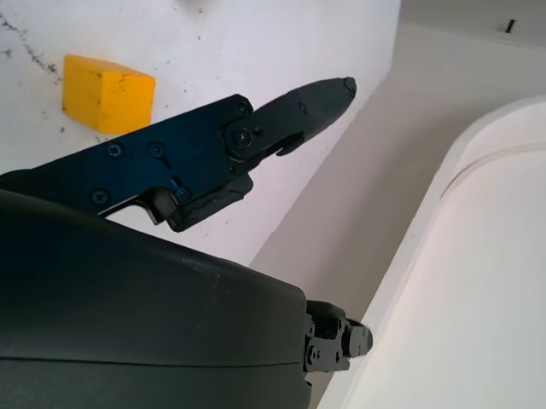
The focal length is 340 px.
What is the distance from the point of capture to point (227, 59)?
0.410 m

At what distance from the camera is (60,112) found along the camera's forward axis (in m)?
0.277

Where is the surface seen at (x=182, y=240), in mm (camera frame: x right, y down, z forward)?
(-146, 53, 500)

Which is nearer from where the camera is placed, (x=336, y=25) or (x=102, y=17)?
(x=102, y=17)

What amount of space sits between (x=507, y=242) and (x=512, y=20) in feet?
3.346

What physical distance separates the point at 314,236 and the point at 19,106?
0.890 metres

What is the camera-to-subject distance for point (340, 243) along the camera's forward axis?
1.039 metres

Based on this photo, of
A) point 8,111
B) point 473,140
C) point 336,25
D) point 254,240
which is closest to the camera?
point 8,111

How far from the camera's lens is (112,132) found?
0.884 feet

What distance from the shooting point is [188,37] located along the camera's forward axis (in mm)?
347

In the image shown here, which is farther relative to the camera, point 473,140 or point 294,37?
point 473,140

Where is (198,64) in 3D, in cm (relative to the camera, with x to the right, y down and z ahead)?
(-9.2, -15.9, 37.5)

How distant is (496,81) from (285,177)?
1024 mm

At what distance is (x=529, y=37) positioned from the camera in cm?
128.7

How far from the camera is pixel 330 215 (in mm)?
1093

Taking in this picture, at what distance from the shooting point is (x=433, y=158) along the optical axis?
112.3 centimetres

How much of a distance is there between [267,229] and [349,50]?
41.8 centimetres

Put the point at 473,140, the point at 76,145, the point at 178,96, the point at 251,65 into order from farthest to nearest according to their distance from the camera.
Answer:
the point at 473,140, the point at 251,65, the point at 178,96, the point at 76,145

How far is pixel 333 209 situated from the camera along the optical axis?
110.1 centimetres

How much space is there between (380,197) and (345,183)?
0.124 m

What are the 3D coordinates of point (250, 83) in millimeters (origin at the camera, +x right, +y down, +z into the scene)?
(-42, -171, 470)

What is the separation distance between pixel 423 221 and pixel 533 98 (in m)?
0.490

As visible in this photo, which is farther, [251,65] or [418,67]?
[418,67]
